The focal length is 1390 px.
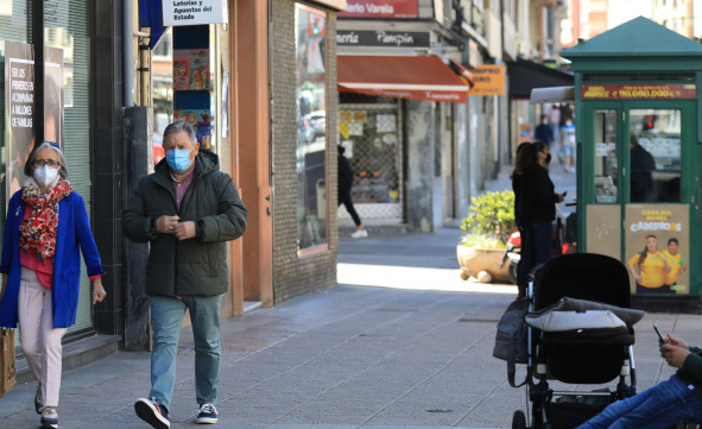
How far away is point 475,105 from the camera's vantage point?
3792cm

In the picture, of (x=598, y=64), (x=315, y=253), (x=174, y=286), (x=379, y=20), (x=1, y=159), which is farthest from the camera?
(x=379, y=20)

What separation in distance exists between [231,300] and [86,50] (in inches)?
137

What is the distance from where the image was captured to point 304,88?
15534mm

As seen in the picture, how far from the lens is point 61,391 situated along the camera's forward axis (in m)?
8.92

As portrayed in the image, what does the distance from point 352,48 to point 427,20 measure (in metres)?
1.39

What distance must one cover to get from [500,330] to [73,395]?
3.40 metres

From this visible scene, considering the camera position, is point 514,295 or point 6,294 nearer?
point 6,294

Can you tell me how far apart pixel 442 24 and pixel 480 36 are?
32.1 feet

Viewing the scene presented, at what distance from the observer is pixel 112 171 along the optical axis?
34.7 feet

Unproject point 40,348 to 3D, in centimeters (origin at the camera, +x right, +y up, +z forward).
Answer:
(-170, -73, 765)

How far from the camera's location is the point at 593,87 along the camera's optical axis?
13.4m

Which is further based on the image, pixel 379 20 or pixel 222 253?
pixel 379 20

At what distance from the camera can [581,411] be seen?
6.38 metres

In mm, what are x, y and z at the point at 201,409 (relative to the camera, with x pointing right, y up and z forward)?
(-834, -1086, 7775)

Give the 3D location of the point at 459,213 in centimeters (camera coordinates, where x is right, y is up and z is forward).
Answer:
(236, 3, 3031)

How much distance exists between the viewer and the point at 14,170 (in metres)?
9.49

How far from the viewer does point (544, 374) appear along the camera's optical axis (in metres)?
6.42

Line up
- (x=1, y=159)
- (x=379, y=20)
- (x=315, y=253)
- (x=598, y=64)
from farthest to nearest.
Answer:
(x=379, y=20) > (x=315, y=253) > (x=598, y=64) > (x=1, y=159)

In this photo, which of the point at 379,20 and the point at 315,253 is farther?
the point at 379,20

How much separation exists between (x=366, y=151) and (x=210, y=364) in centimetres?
1801

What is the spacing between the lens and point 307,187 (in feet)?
51.3

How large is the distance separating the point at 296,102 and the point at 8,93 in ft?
19.8
